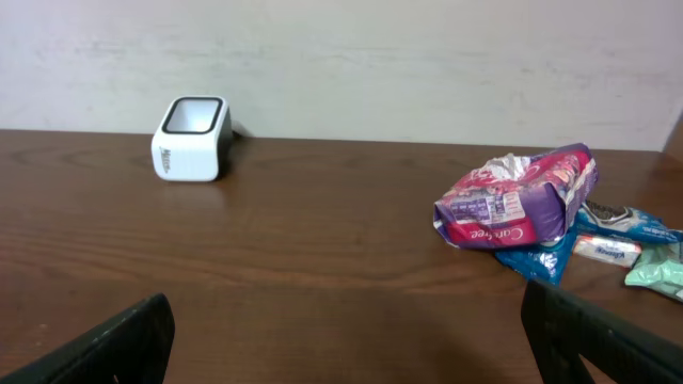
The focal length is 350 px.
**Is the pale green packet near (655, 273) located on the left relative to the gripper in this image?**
No.

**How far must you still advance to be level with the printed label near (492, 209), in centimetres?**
Approx. 21.9cm.

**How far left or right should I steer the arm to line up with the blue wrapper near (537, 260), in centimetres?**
Right: 18.8cm.

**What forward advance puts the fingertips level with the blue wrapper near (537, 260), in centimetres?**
Approx. 20.0cm.

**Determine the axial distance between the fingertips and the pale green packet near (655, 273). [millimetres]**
Approx. 184mm.

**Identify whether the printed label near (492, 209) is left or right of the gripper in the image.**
Right.

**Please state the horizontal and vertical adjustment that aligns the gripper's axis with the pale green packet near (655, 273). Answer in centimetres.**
Right: 28.8cm, down: 12.8cm.

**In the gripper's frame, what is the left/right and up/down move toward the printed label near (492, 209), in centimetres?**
Right: 14.4cm, down: 8.1cm.

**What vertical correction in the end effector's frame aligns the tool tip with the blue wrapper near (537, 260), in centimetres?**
Down: 12.6cm.

